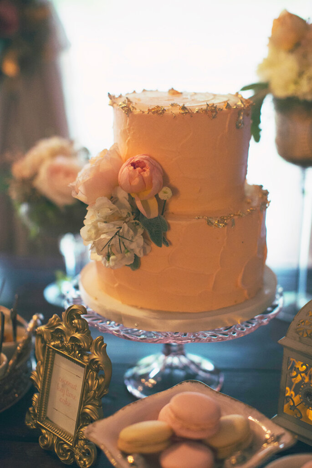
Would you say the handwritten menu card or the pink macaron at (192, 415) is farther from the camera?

The handwritten menu card.

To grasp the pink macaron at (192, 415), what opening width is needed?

Approx. 5.0cm.

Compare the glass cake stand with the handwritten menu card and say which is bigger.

The glass cake stand.

